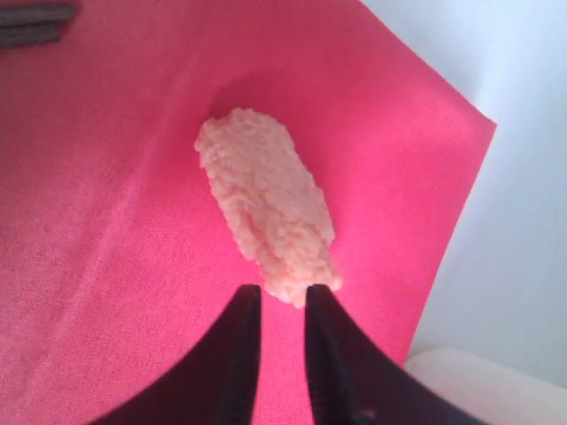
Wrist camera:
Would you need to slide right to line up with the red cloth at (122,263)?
Nope
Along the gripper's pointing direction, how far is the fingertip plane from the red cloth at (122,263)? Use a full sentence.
The approach-axis offset between the TCP and the red cloth at (122,263) is 0.7in.
